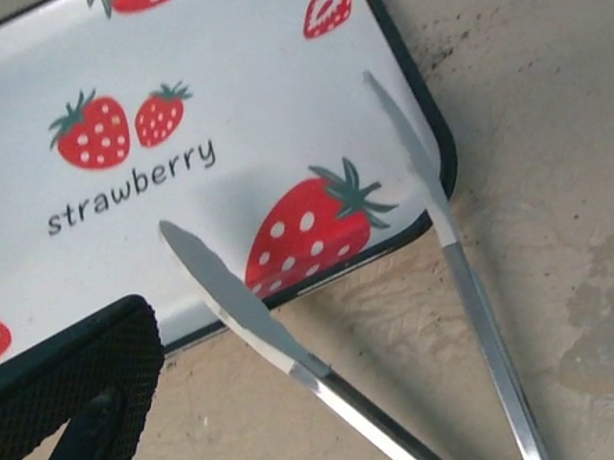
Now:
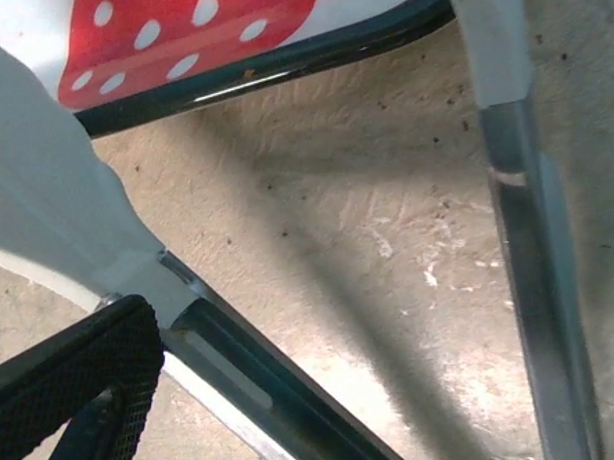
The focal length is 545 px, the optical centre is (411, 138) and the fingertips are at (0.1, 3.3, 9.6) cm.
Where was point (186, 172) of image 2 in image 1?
[305, 331]
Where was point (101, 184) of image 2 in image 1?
[279, 325]
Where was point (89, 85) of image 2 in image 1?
[262, 289]
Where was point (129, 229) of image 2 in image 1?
[293, 344]
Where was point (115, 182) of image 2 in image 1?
[282, 327]
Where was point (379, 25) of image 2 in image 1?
[398, 236]
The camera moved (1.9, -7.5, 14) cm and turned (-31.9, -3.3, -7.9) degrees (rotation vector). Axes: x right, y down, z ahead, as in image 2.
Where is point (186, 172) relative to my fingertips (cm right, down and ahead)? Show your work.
Match in image 1: (305, 331)
Lens distortion: small
Without the rotation = (305, 331) rotated by (31.9, 3.3, 7.9) degrees = (337, 5)
Parallax in y = 5 - 172 = -167 px
Pixels from centre = 5 - 138 = -133 px
Depth = (focal length × move down - pixels from centre × move ahead) / parallax = (545 × (-7.5) - (-133) × 14) / (-167) = (-4087.5 - (-1862)) / (-167) = -2225.5 / (-167) = 13.3 cm
Right of the camera = (x - centre x) × depth / focal length = (186 - 411) × 13.3 / 545 = -5.5 cm
Down from the camera = (y - centre y) × depth / focal length = (172 - 138) × 13.3 / 545 = 0.8 cm
Offset = (right, down, depth) - fingertips = (-5.5, 0.8, 13.3) - (0.1, 3.3, 9.6) = (-5.6, -2.5, 3.7) cm
Would the fingertips close on that exact spot? no
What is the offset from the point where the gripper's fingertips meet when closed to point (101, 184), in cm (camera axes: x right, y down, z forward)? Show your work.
Match in image 1: (279, 325)
Lens distortion: small
Without the rotation = (279, 325) rotated by (31.9, 3.3, 7.9) degrees = (312, -4)
Parallax in x = 312 - 101 = 211 px
Pixels from centre = 312 - 411 = -99 px
Depth = (focal length × move right - pixels from centre × move ahead) / parallax = (545 × 1.9 - (-99) × 14) / 211 = (1035.5 - (-1386)) / 211 = 2421.5 / 211 = 11.5 cm
Right of the camera = (x - centre x) × depth / focal length = (101 - 411) × 11.5 / 545 = -6.5 cm
Down from the camera = (y - centre y) × depth / focal length = (184 - 138) × 11.5 / 545 = 1.0 cm
Offset = (right, down, depth) - fingertips = (-6.5, 1.0, 11.5) - (0.1, 3.3, 9.6) = (-6.6, -2.3, 1.9) cm
Would the fingertips close on that exact spot? no
